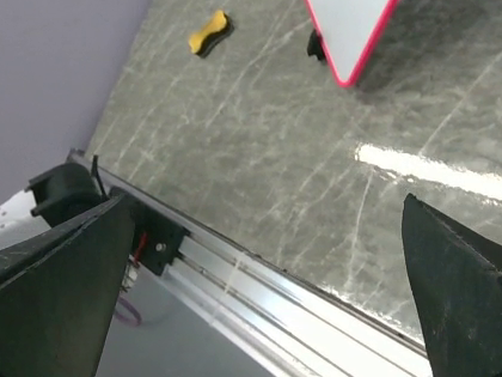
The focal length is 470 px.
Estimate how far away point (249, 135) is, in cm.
59.0
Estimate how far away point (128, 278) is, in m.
0.64
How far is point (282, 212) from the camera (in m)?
0.52
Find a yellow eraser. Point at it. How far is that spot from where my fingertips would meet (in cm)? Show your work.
Where the fingertips would meet: pixel (265, 208), depth ≈ 14.9 cm
Yellow eraser: pixel (218, 29), depth ≈ 68.2 cm
Forward = object depth − fingertip depth = 68.2 − 14.9 = 53.3 cm
Right of the fingertips ≈ -8.7 cm
Down from the fingertips ≈ -19.4 cm
Straight-line distance = √(forward² + right² + down²) = √(53.3² + (-8.7)² + (-19.4)²) = 57.4 cm
